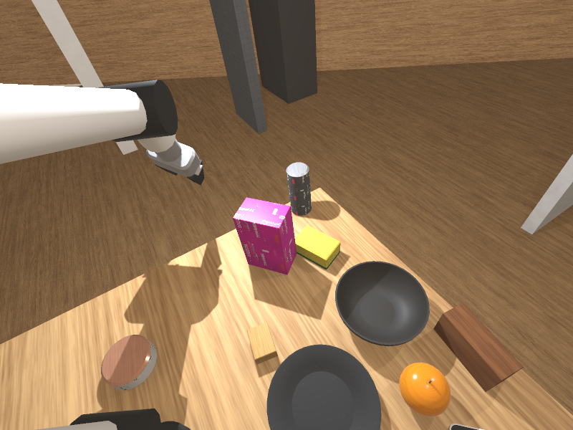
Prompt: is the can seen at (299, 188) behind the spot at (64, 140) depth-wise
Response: yep

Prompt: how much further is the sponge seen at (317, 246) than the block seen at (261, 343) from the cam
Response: 11.6 centimeters

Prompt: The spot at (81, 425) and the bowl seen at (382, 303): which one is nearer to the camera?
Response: the spot at (81, 425)

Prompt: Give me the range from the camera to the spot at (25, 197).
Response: 211.4 centimeters

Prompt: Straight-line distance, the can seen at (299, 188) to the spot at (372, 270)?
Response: 24.1 centimeters

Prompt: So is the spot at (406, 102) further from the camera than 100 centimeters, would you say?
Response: yep

